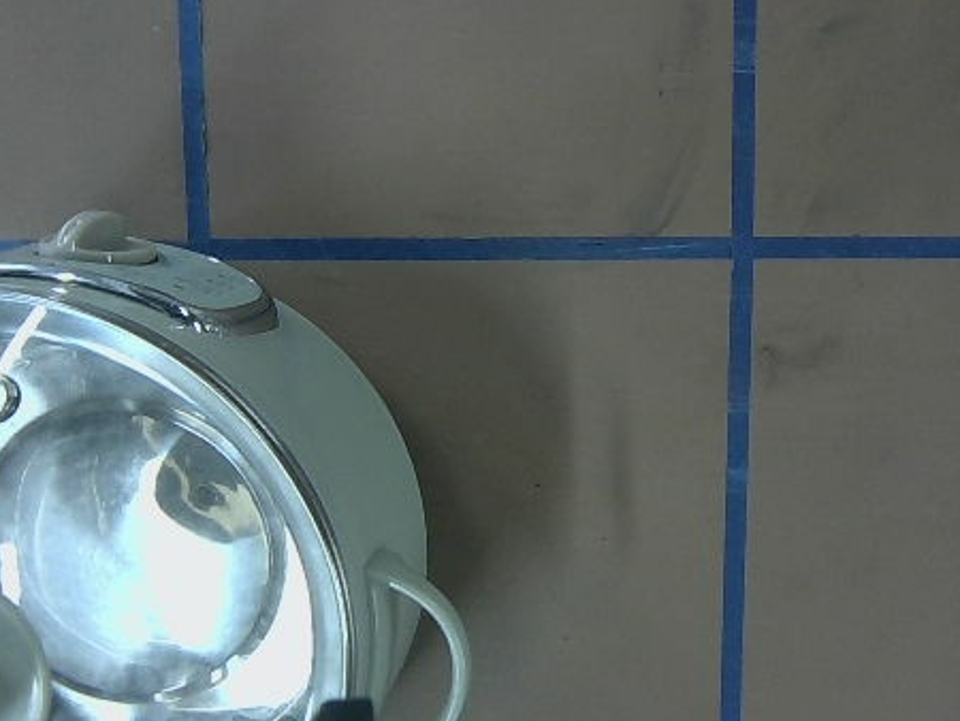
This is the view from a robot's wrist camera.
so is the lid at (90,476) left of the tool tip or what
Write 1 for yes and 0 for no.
1
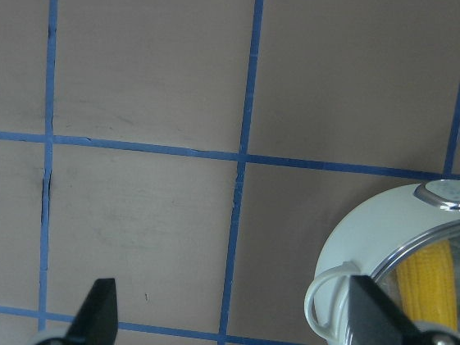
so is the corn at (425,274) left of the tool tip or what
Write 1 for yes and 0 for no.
0
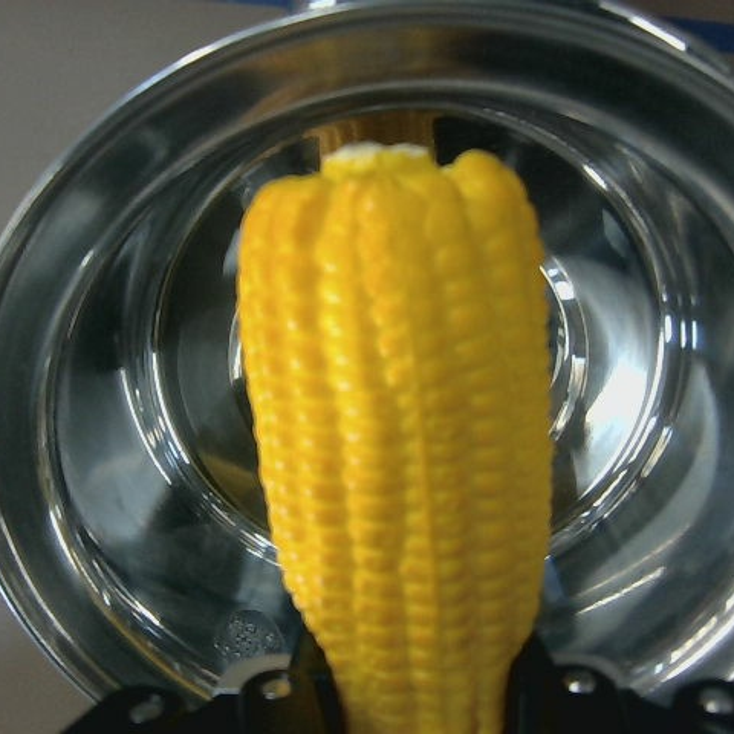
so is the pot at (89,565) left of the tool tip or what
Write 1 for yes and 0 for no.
1
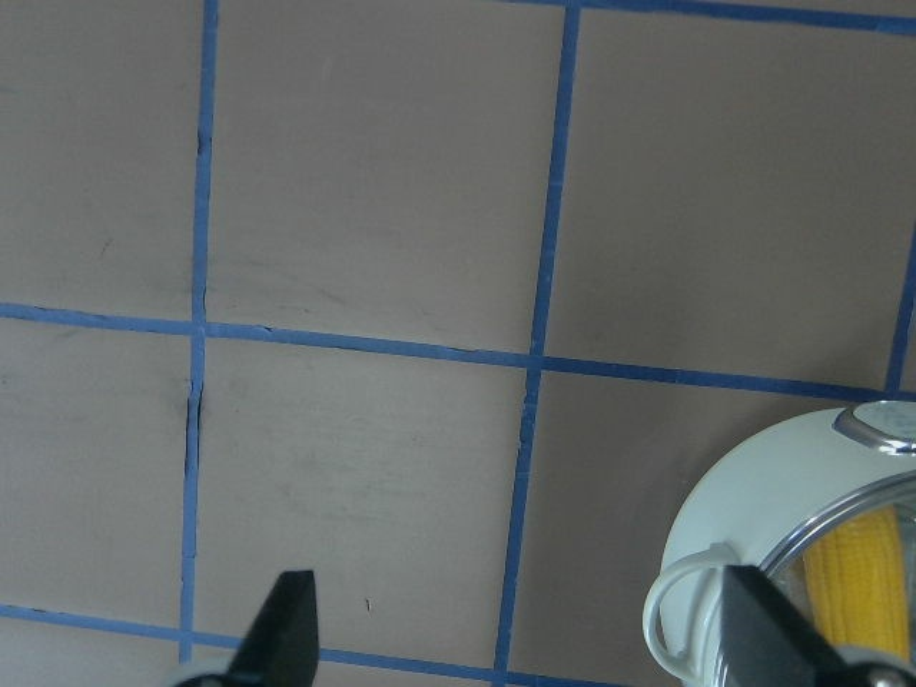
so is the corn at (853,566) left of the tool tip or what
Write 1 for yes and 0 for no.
0
